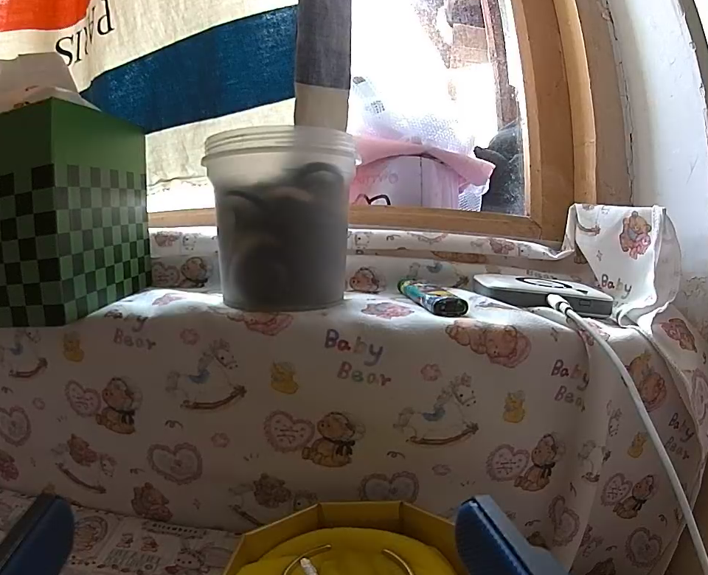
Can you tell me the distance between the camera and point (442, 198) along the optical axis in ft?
1.469

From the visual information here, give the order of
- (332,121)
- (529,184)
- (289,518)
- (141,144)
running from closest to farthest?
(289,518) → (332,121) → (141,144) → (529,184)

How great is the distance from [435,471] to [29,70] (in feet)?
1.271

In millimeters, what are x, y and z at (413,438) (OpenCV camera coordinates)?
(35, 82, 242)

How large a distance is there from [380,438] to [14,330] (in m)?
0.242

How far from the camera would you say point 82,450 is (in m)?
0.244

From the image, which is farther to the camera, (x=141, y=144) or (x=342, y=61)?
(x=141, y=144)

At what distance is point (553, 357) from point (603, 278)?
0.125 meters

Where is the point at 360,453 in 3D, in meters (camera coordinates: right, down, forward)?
(0.005, 0.095, 0.248)

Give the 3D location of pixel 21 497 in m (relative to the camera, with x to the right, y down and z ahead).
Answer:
(-0.244, 0.150, 0.241)

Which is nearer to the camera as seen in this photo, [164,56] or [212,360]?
[212,360]

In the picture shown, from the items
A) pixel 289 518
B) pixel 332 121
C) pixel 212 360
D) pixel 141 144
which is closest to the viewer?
pixel 289 518

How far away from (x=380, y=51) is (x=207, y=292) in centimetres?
31.0

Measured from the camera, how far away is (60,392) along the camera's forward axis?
0.782 ft

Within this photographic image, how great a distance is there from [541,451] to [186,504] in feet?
0.745

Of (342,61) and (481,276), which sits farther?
(481,276)

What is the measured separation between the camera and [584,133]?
35.7 centimetres

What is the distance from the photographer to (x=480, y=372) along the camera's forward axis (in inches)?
9.28

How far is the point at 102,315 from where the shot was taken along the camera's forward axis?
23.6 cm

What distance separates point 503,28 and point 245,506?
0.492 metres

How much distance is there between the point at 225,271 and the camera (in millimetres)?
263

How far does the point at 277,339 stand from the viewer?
0.234 meters

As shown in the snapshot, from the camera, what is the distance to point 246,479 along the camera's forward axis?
0.808 ft
